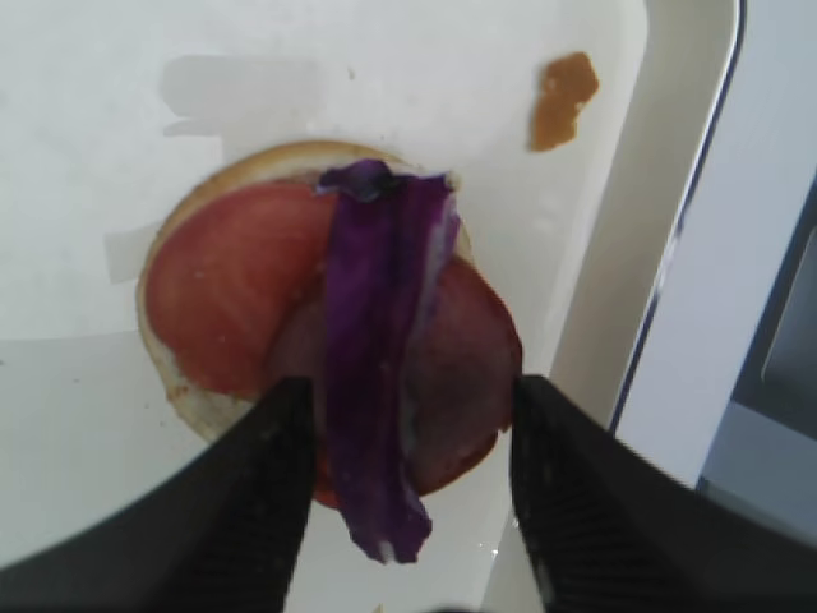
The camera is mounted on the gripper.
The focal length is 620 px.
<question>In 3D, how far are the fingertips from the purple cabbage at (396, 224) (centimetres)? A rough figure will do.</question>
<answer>4 centimetres.</answer>
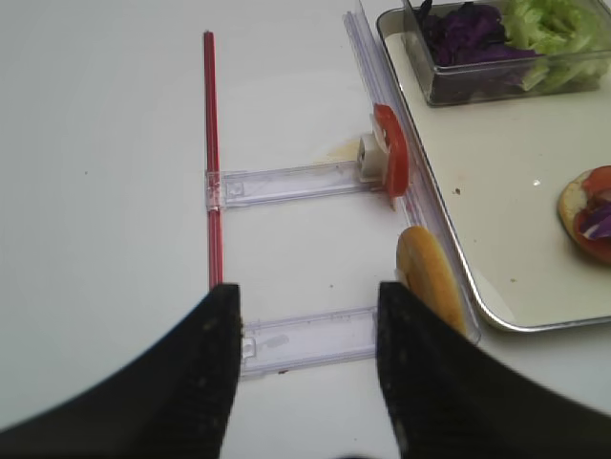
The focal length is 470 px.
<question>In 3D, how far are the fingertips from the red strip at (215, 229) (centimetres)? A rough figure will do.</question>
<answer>28 centimetres.</answer>
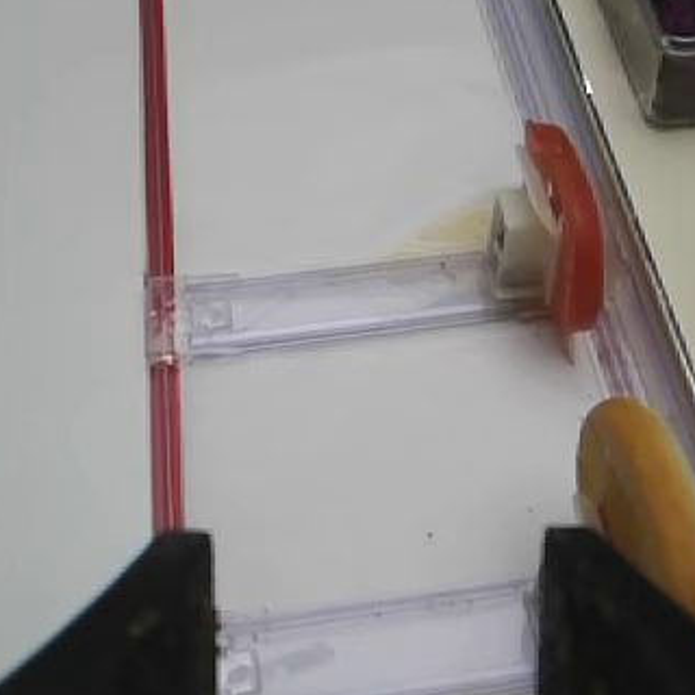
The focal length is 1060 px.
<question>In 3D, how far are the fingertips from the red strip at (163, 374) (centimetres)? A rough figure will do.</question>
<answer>29 centimetres.</answer>
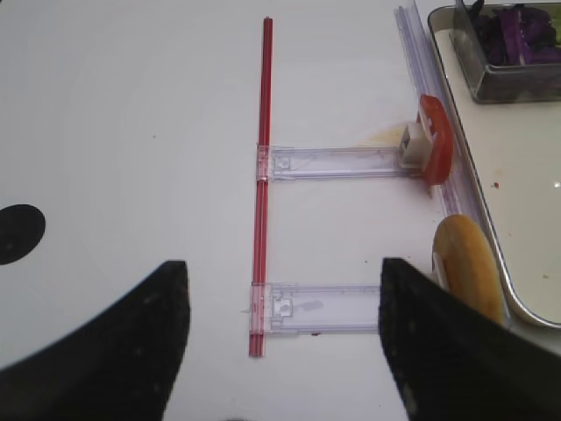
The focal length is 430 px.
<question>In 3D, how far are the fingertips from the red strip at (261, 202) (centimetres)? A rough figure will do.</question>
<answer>27 centimetres.</answer>
